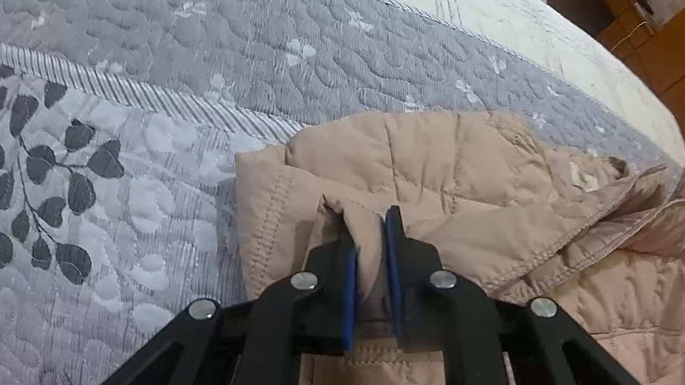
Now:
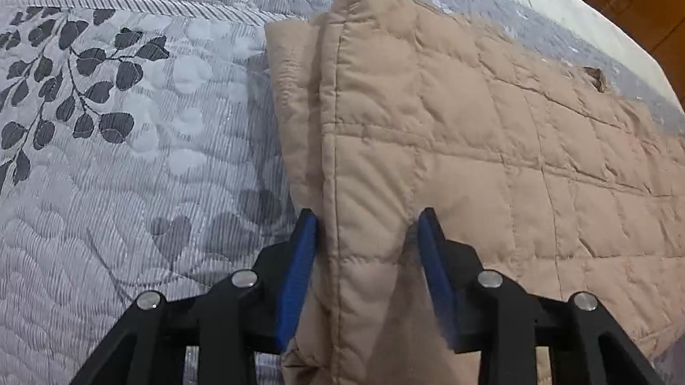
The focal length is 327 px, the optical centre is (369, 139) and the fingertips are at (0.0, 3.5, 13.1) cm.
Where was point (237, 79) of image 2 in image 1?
[204, 217]
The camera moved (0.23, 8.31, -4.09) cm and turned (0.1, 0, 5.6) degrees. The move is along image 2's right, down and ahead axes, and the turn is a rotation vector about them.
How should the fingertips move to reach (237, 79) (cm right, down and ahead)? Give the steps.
Match in image 1: (204, 217)
Lens distortion: too large to triangulate
Depth by eye ~ 18.4 cm
Right of the camera ~ -8.0 cm
Down from the camera ~ -3.6 cm
From the fingertips = (right, down, depth) - fingertips = (-8.0, -3.6, 18.4) - (0.0, 3.5, 13.1) = (-8.0, -7.1, 5.3) cm
Between the fingers? no
